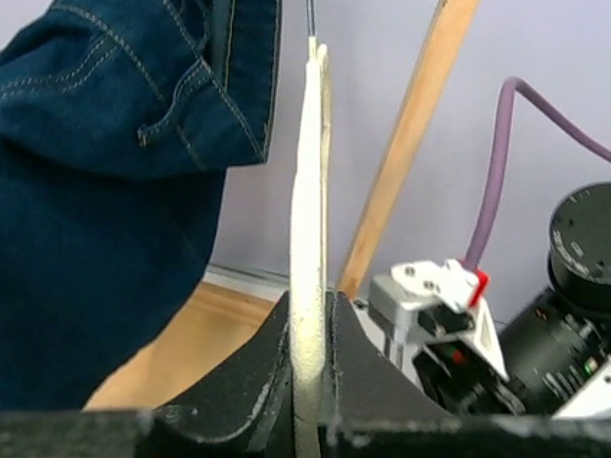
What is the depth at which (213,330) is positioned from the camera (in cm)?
75.2

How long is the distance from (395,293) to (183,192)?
222 millimetres

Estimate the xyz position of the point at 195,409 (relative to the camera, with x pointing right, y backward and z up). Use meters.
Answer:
(-0.014, -0.075, -0.024)

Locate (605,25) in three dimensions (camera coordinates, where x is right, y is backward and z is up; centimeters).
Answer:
(29.4, -53.7, 20.0)

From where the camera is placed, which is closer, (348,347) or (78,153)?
(348,347)

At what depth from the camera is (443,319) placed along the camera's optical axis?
273 millimetres

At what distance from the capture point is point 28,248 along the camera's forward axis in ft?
0.96

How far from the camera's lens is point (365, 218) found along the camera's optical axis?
0.41 m

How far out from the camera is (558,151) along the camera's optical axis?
25.44 inches

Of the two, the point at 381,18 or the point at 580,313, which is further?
the point at 381,18

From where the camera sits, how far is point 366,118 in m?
0.66

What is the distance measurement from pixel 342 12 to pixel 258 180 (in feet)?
0.86

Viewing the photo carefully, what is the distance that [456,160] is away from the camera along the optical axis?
68.4 cm

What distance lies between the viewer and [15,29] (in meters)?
0.66

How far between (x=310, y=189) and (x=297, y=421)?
5.5cm

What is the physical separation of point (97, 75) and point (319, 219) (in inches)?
8.20

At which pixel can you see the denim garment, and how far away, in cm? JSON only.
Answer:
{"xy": [100, 174], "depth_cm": 33.0}

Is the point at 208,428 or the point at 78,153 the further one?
the point at 78,153

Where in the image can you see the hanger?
(309, 174)
